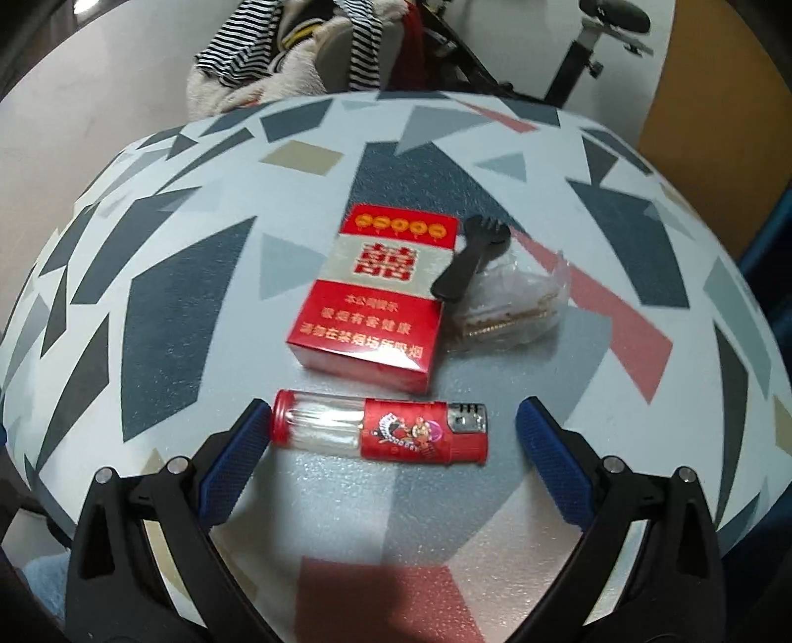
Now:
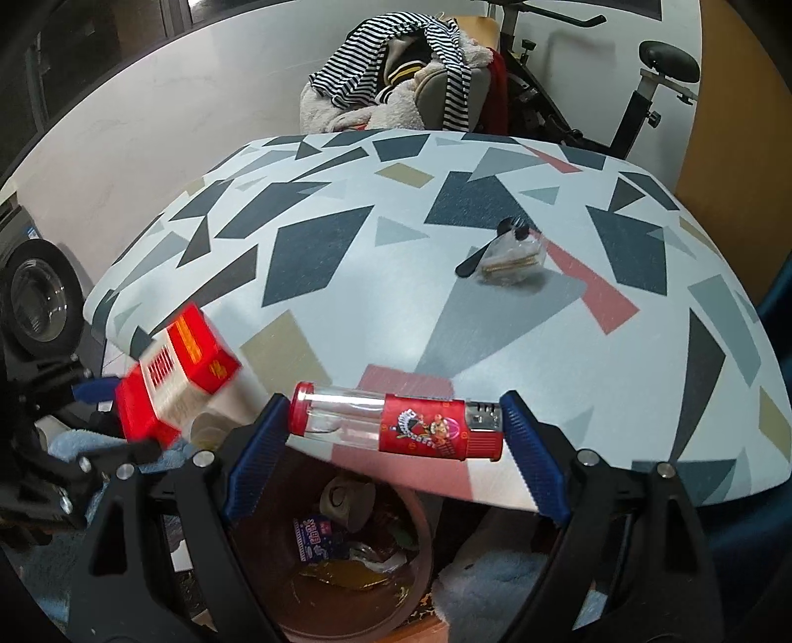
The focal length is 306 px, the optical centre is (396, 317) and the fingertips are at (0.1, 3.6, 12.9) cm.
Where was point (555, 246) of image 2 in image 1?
[551, 254]
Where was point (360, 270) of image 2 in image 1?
[243, 358]
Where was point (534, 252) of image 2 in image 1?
[551, 294]
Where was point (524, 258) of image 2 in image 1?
[535, 307]
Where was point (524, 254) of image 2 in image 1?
[536, 301]
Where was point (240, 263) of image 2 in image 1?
[93, 351]
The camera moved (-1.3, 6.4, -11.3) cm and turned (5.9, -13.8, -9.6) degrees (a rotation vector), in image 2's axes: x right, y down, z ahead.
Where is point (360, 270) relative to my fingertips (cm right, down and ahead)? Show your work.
Same point in image 1: (243, 358)
Lens distortion: significant, but it mostly cancels in the depth
Corrected for the turn = (243, 358) rotated by (-5.9, 13.8, 9.6) degrees = (318, 367)
Parallax in y = 367 - 270 = 97 px
Pixels from centre = 367 - 317 = 50 px
Depth = (focal length * move down - pixels from centre * move ahead) / parallax = (306 * 6.4 - 50 * (-11.3)) / 97 = (1958.4 - (-565)) / 97 = 2523.4 / 97 = 26.0 cm
Right of the camera = (x - centre x) * depth / focal length = (360 - 396) * 26.0 / 306 = -3.1 cm
Down from the camera = (y - centre y) * depth / focal length = (270 - 317) * 26.0 / 306 = -4.0 cm
From the fingertips = (right, down, depth) - fingertips = (-3.1, -4.0, 26.0) - (0.1, 3.6, 12.9) = (-3.2, -7.6, 13.1) cm
Between the fingers? no
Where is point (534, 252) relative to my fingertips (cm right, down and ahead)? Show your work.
Same point in image 1: (551, 294)
Lens distortion: small
Corrected for the turn = (551, 294) rotated by (-5.9, 13.8, 9.6) degrees = (658, 362)
Parallax in x = 658 - 534 = 124 px
Pixels from centre = 658 - 396 = 262 px
Depth = (focal length * move right - pixels from centre * move ahead) / parallax = (306 * (-1.3) - 262 * (-11.3)) / 124 = (-397.8 - (-2960.6)) / 124 = 2562.8 / 124 = 20.7 cm
Right of the camera ≈ 10.3 cm
Down from the camera ≈ -4.8 cm
From the fingertips = (right, down, depth) - fingertips = (10.3, -4.8, 20.7) - (0.1, 3.6, 12.9) = (10.2, -8.4, 7.8) cm
Between the fingers? no
